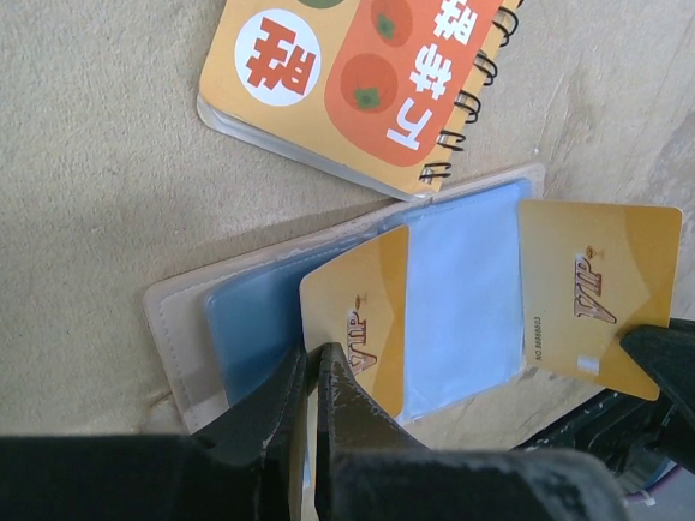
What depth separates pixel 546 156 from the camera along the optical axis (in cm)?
19.4

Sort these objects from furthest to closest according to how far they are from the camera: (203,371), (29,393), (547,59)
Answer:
1. (547,59)
2. (203,371)
3. (29,393)

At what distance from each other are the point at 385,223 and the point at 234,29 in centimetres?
7.7

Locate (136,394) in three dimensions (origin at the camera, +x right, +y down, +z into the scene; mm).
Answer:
(-64, 41, 139)

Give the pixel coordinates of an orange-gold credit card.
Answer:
(366, 318)

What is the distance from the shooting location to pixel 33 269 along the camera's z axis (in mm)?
114

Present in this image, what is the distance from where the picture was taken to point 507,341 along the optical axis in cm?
21.1

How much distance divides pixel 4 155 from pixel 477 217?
147mm

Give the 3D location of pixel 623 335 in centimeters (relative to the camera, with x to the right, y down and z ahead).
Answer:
(10.7, 2.9, 18.0)

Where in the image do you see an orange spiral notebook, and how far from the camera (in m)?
(360, 66), 0.127 m

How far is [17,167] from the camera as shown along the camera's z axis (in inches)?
4.15

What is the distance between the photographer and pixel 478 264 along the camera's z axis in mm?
187

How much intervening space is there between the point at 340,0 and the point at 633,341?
15.6cm

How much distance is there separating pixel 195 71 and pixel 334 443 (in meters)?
0.10

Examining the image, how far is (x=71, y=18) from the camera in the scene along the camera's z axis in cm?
10.1

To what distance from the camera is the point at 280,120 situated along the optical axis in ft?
0.40

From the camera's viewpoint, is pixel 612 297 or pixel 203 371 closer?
pixel 203 371

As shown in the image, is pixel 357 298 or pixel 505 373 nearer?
pixel 357 298

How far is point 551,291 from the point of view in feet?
0.63
